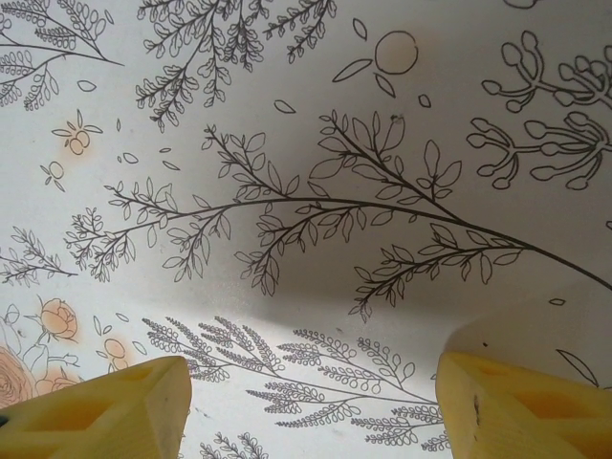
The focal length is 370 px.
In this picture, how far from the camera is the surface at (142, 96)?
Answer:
About 0.101m
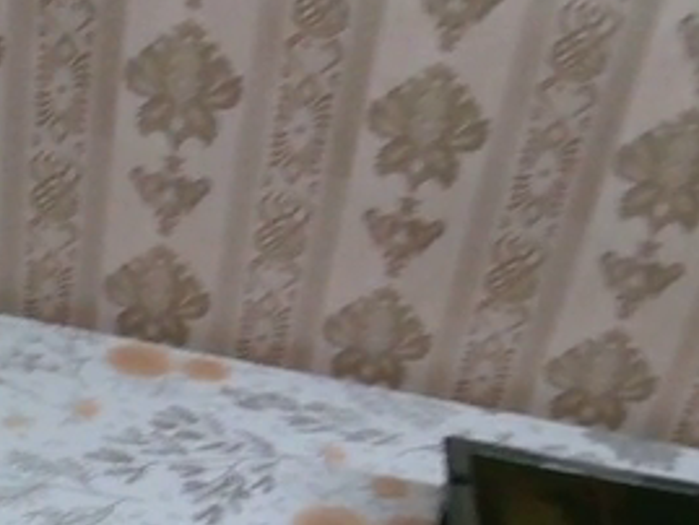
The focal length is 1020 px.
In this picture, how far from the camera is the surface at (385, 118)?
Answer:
About 0.596m
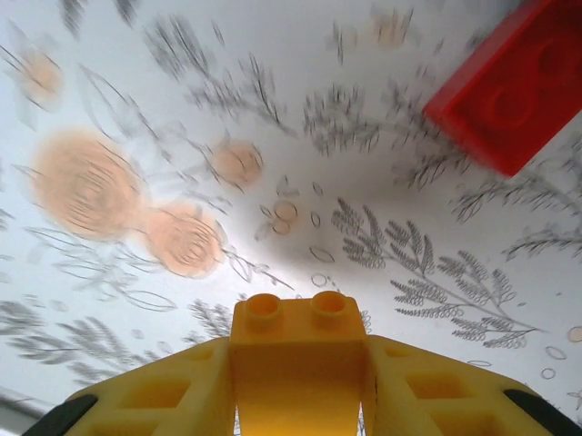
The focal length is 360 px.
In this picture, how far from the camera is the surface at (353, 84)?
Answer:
About 0.124m
